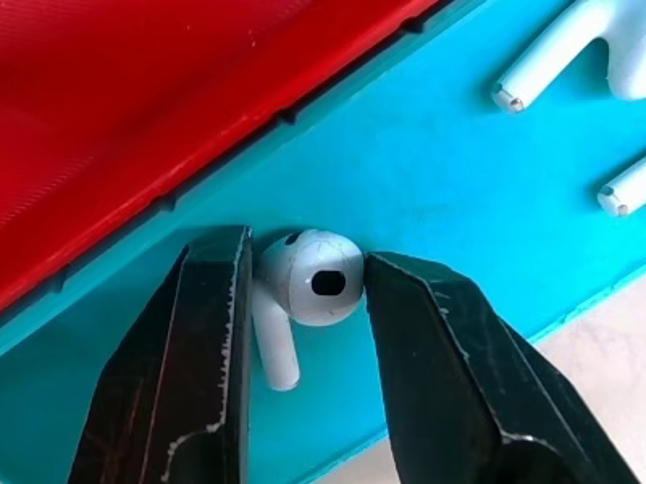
The spot at <375, 262> is it farther from camera than the spot at <217, 315>?
Yes
What's the depth of the spot at <8, 318> in this frame?
Its depth is about 0.080 meters.
Estimate the distance that separates the spot at <217, 315> and the spot at <375, 262>.
0.031 meters
Camera-wise, the spot at <283, 83> or the spot at <533, 136>, which is closer?
Going with the spot at <283, 83>.
